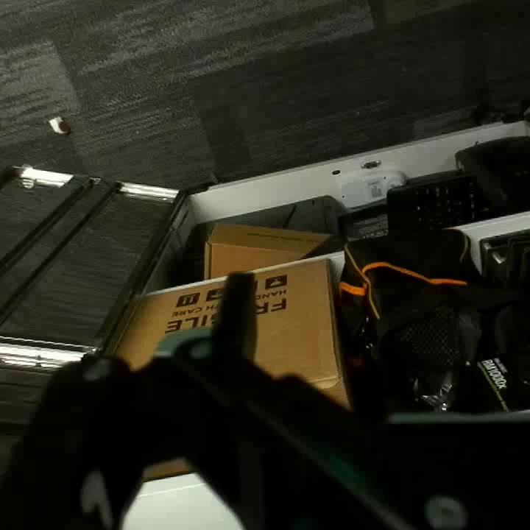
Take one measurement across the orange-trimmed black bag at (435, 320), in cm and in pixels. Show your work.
Actual size ≈ 19.5 cm
Opposite edges: (342, 321), (488, 320)
Size in pixels = sqrt((488 - 342)^2 + (321 - 320)^2) = 146 px
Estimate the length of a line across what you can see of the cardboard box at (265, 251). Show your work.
Actual size ≈ 18.9 cm
Opposite edges: (205, 251), (311, 251)
Size in pixels = 311 - 205 = 106 px
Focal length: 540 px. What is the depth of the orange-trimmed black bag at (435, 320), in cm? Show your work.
Depth = focal length * actual size / size in pixels = 540 * 19.5 / 146 = 72.1 cm
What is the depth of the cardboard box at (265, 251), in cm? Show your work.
Depth = focal length * actual size / size in pixels = 540 * 18.9 / 106 = 96.3 cm
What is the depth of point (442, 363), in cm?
71.5
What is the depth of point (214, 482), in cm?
10.9
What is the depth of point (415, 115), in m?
1.32
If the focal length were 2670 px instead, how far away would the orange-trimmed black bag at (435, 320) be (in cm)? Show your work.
Depth = focal length * actual size / size in pixels = 2670 * 19.5 / 146 = 356.6 cm
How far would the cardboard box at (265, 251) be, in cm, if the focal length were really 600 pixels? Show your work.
Depth = focal length * actual size / size in pixels = 600 * 18.9 / 106 = 107.0 cm
